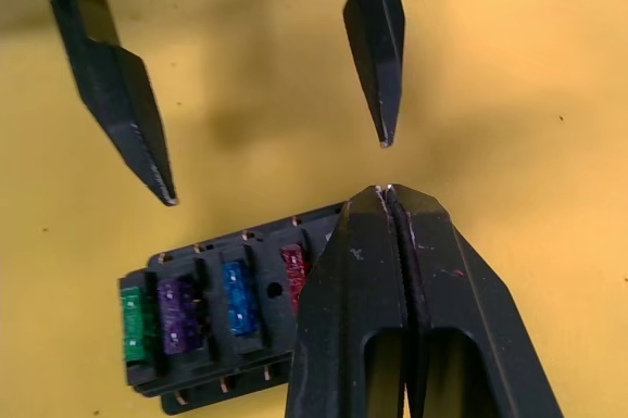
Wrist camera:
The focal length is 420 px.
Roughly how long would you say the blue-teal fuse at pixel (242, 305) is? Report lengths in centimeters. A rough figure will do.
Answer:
2
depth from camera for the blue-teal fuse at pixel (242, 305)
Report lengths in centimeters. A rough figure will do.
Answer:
13
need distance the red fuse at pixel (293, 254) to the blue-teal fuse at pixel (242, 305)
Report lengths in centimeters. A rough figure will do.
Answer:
2
